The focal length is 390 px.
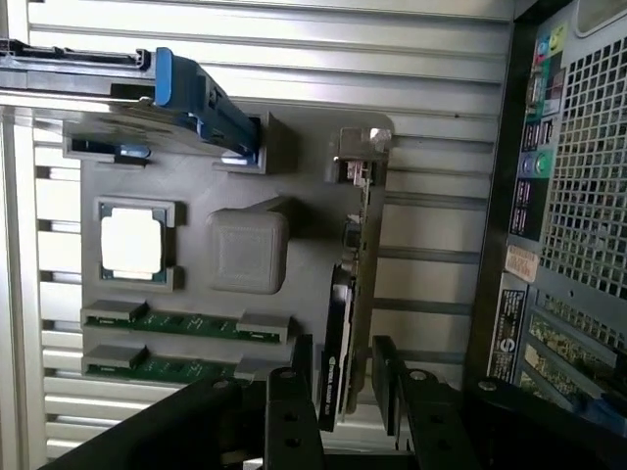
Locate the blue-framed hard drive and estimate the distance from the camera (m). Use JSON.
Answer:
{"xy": [196, 93], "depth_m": 0.119}

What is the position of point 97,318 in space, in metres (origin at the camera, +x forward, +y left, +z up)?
(0.265, 0.149, -0.055)

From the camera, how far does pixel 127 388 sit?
0.307 m

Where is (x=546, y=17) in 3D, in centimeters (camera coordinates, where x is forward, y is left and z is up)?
(22.6, -13.8, 13.2)

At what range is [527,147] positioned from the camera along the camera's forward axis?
9.51 inches

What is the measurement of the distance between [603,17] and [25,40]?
1.153 ft

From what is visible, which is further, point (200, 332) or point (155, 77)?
point (200, 332)

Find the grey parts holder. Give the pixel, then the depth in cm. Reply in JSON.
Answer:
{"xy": [305, 127], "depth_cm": 26.3}

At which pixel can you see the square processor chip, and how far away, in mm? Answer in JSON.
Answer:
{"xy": [129, 243], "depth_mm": 262}

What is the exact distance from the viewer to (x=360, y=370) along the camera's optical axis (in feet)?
0.884

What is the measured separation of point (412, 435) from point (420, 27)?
26.1cm

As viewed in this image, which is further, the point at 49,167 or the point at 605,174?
the point at 49,167

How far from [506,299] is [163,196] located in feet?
0.823

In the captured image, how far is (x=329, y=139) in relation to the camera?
264 mm

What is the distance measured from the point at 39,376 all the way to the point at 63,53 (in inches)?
11.48

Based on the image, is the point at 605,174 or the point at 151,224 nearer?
the point at 605,174

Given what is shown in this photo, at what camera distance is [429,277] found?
0.931 ft

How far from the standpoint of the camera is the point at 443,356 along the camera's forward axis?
0.956ft

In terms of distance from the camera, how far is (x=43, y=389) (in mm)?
311

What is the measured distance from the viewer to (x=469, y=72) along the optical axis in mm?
261
